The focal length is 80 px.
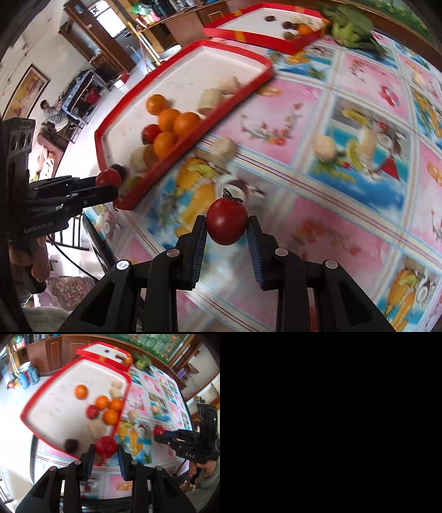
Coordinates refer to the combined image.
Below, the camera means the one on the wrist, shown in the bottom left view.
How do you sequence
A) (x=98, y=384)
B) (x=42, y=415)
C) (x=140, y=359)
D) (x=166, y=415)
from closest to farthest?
(x=42, y=415) < (x=98, y=384) < (x=166, y=415) < (x=140, y=359)

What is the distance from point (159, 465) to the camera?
0.655 feet

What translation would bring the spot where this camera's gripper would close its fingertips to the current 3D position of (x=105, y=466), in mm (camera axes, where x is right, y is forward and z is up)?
(0, 37, -58)

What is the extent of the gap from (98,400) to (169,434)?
0.639ft

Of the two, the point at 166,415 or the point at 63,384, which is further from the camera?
the point at 166,415

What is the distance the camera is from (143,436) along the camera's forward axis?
22.2 centimetres

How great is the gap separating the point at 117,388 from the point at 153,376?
0.370 metres

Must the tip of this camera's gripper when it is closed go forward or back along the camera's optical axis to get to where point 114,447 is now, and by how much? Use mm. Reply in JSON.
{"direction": "back", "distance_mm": 19}

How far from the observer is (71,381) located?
0.211 metres

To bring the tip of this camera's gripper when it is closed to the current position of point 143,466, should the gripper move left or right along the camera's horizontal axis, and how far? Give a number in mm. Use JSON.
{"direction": "right", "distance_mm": 36}

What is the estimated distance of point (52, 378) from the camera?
0.550ft

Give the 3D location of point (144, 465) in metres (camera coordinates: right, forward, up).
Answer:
(0.105, 0.190, -0.110)

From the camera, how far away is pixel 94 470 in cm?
15.8

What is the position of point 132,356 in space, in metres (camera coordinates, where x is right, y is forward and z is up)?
(0.156, 0.358, 0.393)

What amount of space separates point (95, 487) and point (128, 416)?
0.640ft

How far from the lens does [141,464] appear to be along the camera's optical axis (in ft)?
0.234

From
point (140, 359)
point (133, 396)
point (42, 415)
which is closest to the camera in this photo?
point (42, 415)

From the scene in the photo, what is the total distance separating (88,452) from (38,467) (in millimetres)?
133

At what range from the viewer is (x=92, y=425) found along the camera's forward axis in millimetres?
163

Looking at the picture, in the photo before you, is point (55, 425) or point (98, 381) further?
point (98, 381)

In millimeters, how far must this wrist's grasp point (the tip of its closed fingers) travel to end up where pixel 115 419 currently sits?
72

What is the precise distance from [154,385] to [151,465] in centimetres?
38.7

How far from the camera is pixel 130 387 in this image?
28.6 cm

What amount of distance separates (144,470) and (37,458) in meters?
0.190

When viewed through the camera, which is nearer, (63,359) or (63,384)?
(63,384)

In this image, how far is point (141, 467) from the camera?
2.68 inches

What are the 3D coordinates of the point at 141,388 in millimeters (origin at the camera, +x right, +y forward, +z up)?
(143, 301, 144)
